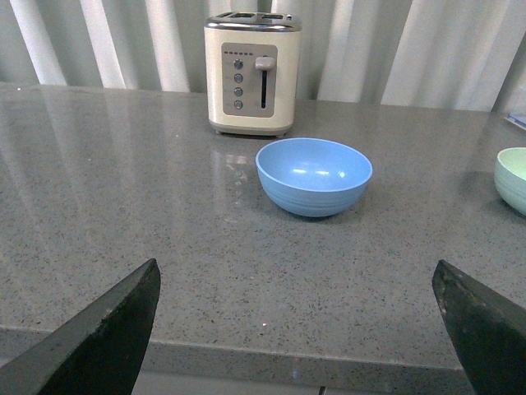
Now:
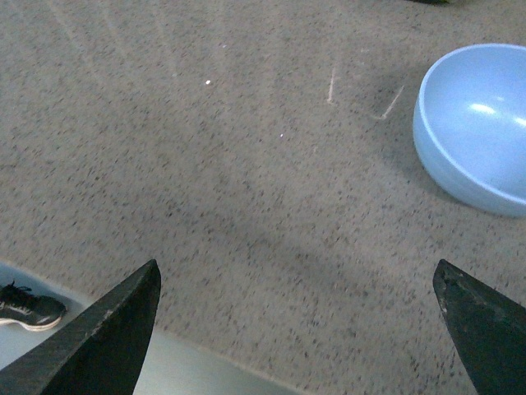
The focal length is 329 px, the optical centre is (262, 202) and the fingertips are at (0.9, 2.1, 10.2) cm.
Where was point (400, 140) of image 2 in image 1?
[261, 198]
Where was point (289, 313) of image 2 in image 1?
[196, 299]
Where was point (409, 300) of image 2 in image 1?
[282, 275]
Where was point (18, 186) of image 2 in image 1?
out of view
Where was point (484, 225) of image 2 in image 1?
[322, 230]
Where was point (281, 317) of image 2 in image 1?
[190, 303]
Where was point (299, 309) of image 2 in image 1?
[203, 296]
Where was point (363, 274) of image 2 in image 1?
[248, 267]
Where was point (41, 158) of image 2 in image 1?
out of view
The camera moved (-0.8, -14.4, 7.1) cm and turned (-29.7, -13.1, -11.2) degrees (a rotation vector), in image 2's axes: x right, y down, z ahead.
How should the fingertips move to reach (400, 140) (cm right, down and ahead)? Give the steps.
Same point in image 1: (261, 198)
Lens distortion: small
Corrected for the turn = (261, 198) rotated by (29.7, 13.1, 11.2) degrees = (365, 15)
Shift in y = 15 - 140 = -125 px
Pixels from centre = 15 - 202 = -187 px
Depth = (focal length * move down - pixels from centre * move ahead) / shift = (329 * (-14.4) - (-187) * 7.1) / (-125) = (-4737.6 - (-1327.7)) / (-125) = -3409.9 / (-125) = 27.3 cm
Right of the camera = (x - centre x) * depth / focal length = (400 - 262) * 27.3 / 329 = 11.5 cm
Down from the camera = (y - centre y) * depth / focal length = (140 - 202) * 27.3 / 329 = -5.1 cm
Offset = (right, down, depth) - fingertips = (11.5, -5.1, 27.3) - (0.9, 2.1, 10.2) = (10.6, -7.2, 17.1) cm
If I closed now, would that point be between the fingertips? no
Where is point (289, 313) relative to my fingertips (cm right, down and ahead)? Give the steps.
Same point in image 1: (196, 299)
Lens distortion: small
Corrected for the turn = (196, 299) rotated by (29.7, 13.1, 11.2) degrees = (273, 118)
Shift in y = 118 - 313 = -195 px
Pixels from centre = 118 - 202 = -84 px
Depth = (focal length * move down - pixels from centre * move ahead) / shift = (329 * (-14.4) - (-84) * 7.1) / (-195) = (-4737.6 - (-596.4)) / (-195) = -4141.2 / (-195) = 21.2 cm
Right of the camera = (x - centre x) * depth / focal length = (289 - 262) * 21.2 / 329 = 1.7 cm
Down from the camera = (y - centre y) * depth / focal length = (313 - 202) * 21.2 / 329 = 7.2 cm
Offset = (right, down, depth) - fingertips = (1.7, 7.2, 21.2) - (0.9, 2.1, 10.2) = (0.8, 5.1, 11.0) cm
If I closed now, would that point be between the fingertips? no
